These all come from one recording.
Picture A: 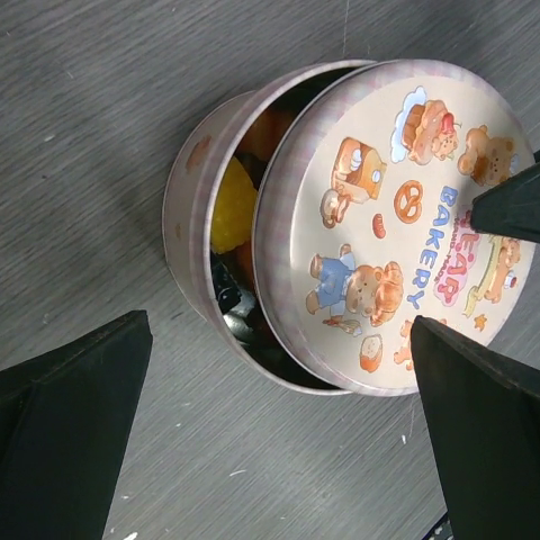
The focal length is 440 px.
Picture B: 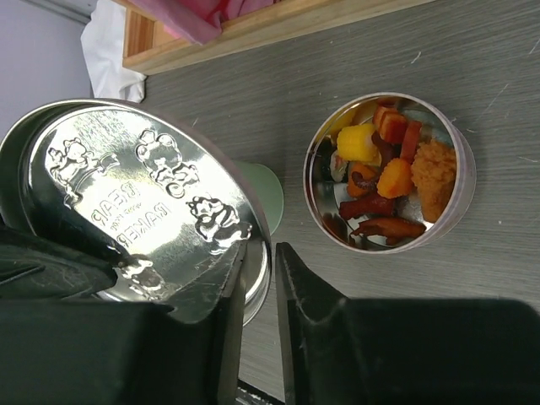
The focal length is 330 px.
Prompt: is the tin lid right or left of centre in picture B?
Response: left

